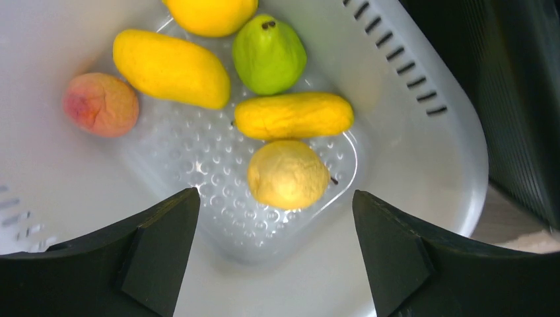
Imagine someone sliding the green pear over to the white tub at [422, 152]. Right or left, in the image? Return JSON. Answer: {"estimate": "right"}
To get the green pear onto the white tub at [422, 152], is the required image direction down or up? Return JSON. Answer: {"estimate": "down"}
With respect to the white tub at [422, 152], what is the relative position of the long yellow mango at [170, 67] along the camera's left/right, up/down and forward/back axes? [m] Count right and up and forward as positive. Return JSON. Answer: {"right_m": -0.212, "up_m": 0.079, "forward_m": 0.043}
